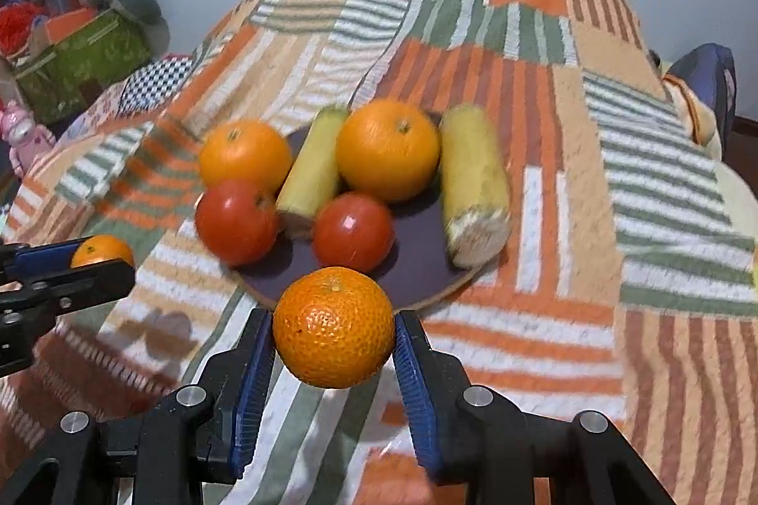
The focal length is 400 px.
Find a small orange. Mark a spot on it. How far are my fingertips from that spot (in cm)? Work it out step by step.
Where the fingertips would meet: at (333, 335), depth ≈ 12.9 cm
Small orange: at (332, 317), depth ≈ 10.1 cm
Forward = object depth - fingertip depth = 10.1 - 12.9 = -2.8 cm
Right of the fingertips ≈ -0.1 cm
Down from the fingertips ≈ -1.3 cm
Total distance = √(forward² + right² + down²) = √((-2.8)² + (-0.1)² + (-1.3)²) = 3.1 cm
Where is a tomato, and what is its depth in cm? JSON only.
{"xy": [237, 217], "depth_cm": 20.9}
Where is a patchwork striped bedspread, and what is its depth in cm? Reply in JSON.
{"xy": [640, 294], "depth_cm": 17.0}
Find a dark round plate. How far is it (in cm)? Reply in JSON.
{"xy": [417, 275], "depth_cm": 21.0}
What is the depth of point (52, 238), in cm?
29.4
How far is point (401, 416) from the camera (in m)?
0.161
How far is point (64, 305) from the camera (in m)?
0.129
